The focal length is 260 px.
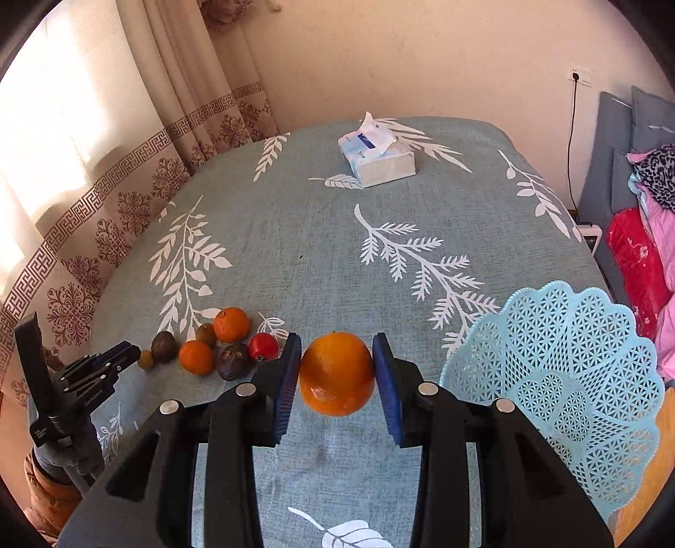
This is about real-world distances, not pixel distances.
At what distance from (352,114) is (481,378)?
116.6cm

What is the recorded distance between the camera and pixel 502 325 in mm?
166

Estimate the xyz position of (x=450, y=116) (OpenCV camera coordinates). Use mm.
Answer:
(517, -716, 915)

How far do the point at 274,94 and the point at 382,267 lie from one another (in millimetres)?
1126

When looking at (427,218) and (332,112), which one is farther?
(332,112)

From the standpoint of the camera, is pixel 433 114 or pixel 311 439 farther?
pixel 433 114

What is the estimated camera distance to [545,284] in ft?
0.686

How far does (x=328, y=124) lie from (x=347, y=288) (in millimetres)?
439

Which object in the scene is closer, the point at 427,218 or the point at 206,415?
the point at 206,415

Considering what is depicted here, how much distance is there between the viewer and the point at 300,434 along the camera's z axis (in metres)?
0.186

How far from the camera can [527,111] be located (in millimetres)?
762

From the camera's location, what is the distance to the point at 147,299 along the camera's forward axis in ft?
1.127

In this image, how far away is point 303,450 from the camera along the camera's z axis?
0.176 meters

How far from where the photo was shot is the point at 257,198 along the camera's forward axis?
0.431 metres

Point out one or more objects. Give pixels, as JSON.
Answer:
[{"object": "light blue lattice basket", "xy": [570, 380]}]

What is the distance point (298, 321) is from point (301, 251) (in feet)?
0.329

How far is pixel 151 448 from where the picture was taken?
46mm

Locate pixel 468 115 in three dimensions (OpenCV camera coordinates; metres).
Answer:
(0.602, -0.725, 0.888)
